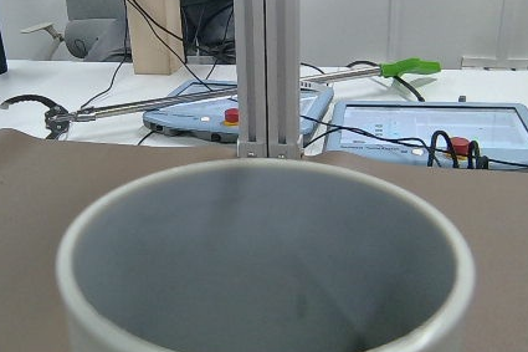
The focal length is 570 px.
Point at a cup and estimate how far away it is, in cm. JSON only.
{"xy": [365, 280], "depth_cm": 15.4}
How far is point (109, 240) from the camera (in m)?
0.144
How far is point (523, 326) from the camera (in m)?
0.380
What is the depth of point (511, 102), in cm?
92.7
